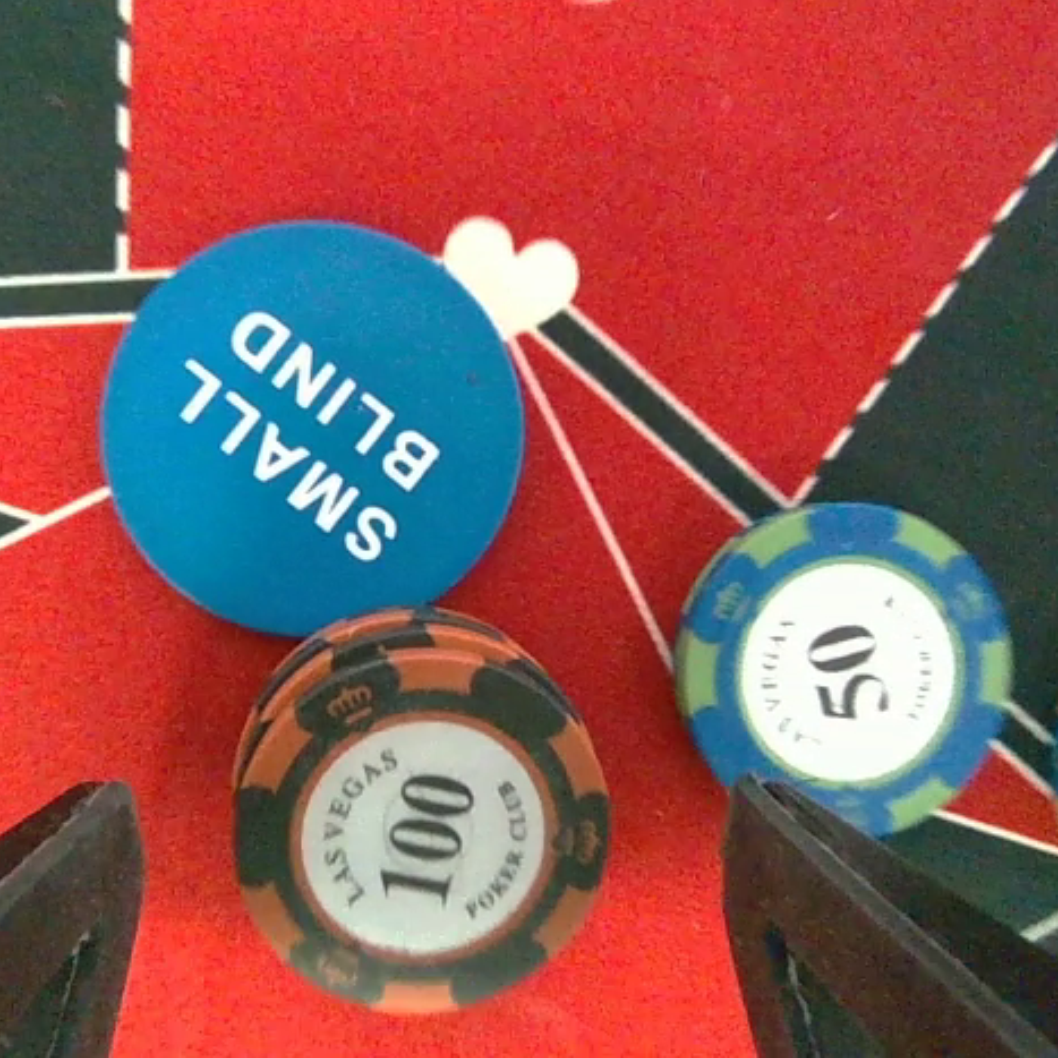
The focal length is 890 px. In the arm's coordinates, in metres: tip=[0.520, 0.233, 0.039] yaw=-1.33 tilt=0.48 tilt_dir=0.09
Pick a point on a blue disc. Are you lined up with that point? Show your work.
Blue disc: at (313, 413)
Going straight down, the gripper lands at: (431, 833)
Gap right in the image ≈ -0.012 m
Gap up in the image ≈ 0.046 m
Image right, in the arm's axes = (cos(yaw), sin(yaw)) = (cos(-1.33), sin(-1.33)) = (0.238, -0.971)
Image up, in the arm's axes = (-sin(yaw), cos(yaw)) = (0.971, 0.238)
Move = gap right × image right + gap up × image up = -0.012 × (0.238, -0.971) + 0.046 × (0.971, 0.238) = (0.042, 0.023) m
New position = tip + move = (0.520, 0.233) + (0.042, 0.023) = (0.562, 0.256) m
Length of the move = √(0.042² + 0.023²) = 0.048 m
Lined up (within 0.02 m)? 0.048 ≥ 0.02, so no
